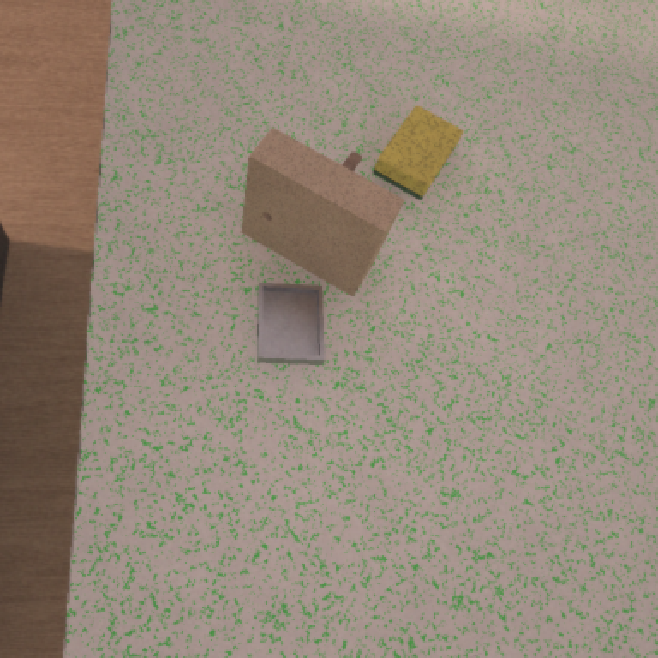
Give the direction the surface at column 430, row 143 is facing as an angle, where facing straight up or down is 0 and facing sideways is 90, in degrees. 0 deg
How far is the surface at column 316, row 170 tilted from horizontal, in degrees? 0 deg
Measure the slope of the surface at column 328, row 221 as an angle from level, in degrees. 90 deg
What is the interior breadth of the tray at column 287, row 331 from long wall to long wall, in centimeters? 5.0 centimeters
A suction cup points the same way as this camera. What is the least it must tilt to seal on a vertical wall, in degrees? 63 deg
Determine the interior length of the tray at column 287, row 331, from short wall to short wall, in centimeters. 6.5 centimeters
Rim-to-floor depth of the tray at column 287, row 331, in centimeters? 0.8 centimeters
